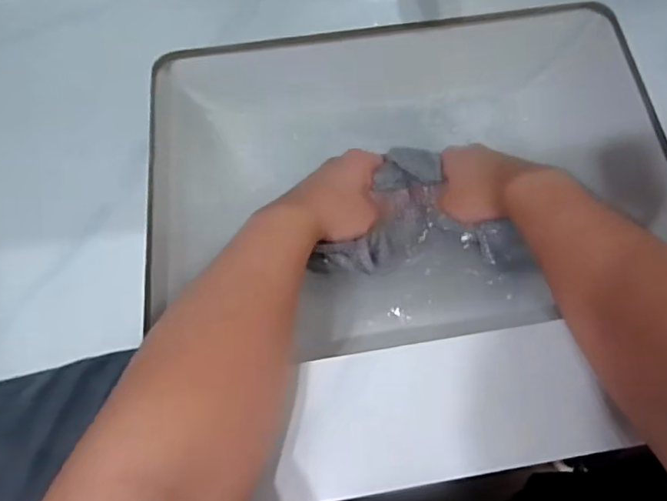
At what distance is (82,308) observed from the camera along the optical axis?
0.442 m

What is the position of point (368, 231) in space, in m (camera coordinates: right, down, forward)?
(0.035, -0.019, 0.495)

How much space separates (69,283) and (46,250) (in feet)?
0.125

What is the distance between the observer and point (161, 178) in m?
0.495

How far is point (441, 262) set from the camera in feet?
1.663

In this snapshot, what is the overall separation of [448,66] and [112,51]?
1.107 feet

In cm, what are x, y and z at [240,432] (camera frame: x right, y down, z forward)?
(-5.0, 10.2, 32.7)

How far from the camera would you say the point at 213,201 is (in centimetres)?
54.4

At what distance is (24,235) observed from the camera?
475mm

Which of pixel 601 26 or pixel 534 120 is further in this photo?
pixel 534 120

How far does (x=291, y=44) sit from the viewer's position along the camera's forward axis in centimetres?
56.6

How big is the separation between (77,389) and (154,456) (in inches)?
5.64

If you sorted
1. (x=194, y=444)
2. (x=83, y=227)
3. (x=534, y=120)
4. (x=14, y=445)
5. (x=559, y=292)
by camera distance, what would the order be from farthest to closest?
(x=534, y=120), (x=83, y=227), (x=14, y=445), (x=559, y=292), (x=194, y=444)

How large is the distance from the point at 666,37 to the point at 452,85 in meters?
0.215

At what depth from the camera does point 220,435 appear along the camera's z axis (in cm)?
31.6

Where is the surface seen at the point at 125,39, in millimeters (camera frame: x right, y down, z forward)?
(-200, -210, 559)

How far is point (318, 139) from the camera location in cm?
59.2

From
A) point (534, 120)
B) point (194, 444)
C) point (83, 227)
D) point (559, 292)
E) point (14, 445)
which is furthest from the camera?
point (534, 120)

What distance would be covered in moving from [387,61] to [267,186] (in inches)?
7.31

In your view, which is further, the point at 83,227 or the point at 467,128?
the point at 467,128

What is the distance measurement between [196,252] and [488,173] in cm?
27.0

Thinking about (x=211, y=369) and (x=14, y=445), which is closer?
(x=211, y=369)

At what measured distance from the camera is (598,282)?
13.05 inches
